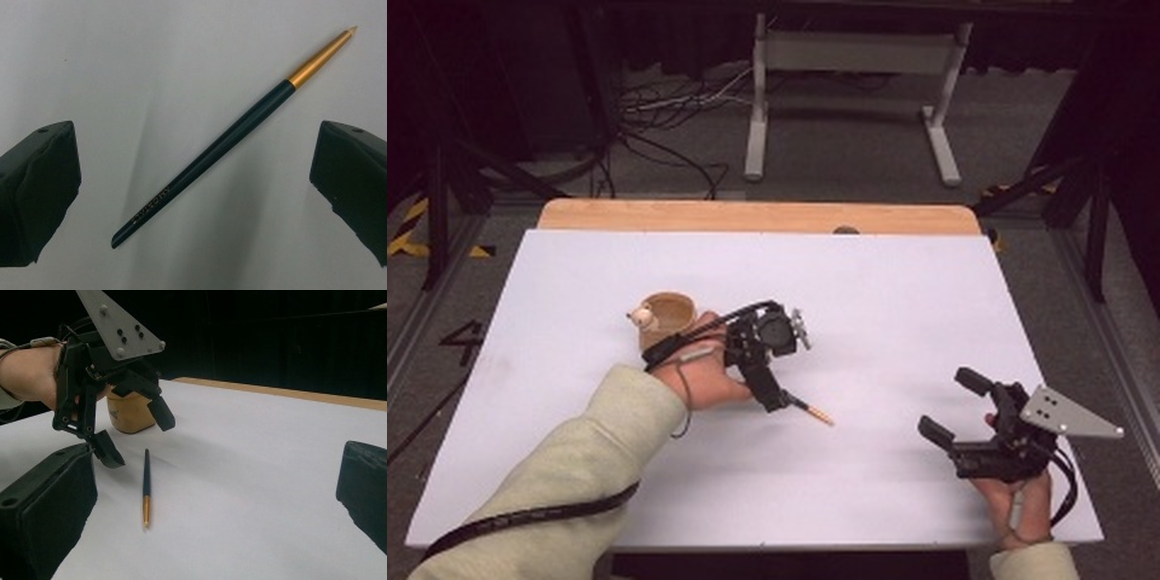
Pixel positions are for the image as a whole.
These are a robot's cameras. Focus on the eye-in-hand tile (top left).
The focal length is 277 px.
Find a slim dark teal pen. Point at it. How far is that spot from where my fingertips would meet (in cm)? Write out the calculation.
Where the fingertips would meet: at (200, 149), depth: about 11.2 cm
Slim dark teal pen: at (211, 150), depth: about 12.7 cm
Forward = object depth - fingertip depth = 12.7 - 11.2 = 1.5 cm
Right of the fingertips: about 0.7 cm
Down from the fingertips: about 0.1 cm
Total distance = sqrt(forward^2 + right^2 + down^2) = sqrt(1.5^2 + 0.7^2 + 0.1^2) = 1.7 cm
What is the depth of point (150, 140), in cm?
13.3
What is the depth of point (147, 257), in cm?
13.2
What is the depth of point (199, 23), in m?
0.13
